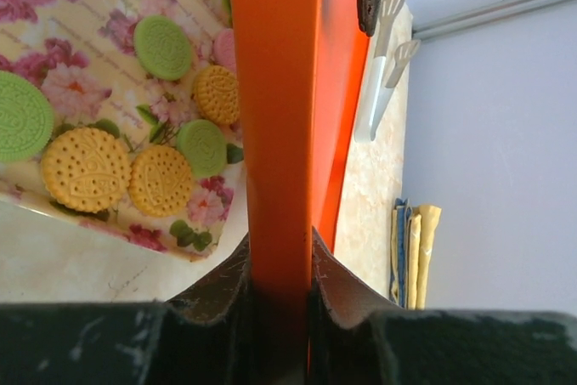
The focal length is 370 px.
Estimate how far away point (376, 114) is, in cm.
54.4
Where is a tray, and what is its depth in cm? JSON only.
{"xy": [36, 27], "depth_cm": 19.7}
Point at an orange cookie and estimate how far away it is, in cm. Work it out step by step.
Position in the image: (84, 163)
Endpoints: (46, 185), (126, 155)
Size in pixels = √((126 - 46)² + (185 - 155)²) = 85 px
Real size ≈ 4.6 cm
Depth = focal length · real size / size in pixels = 370 · 4.6 / 85 = 20.0 cm
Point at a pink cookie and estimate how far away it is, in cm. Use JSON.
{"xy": [224, 45], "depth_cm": 30.9}
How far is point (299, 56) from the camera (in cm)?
6.6
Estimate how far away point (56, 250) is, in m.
0.205
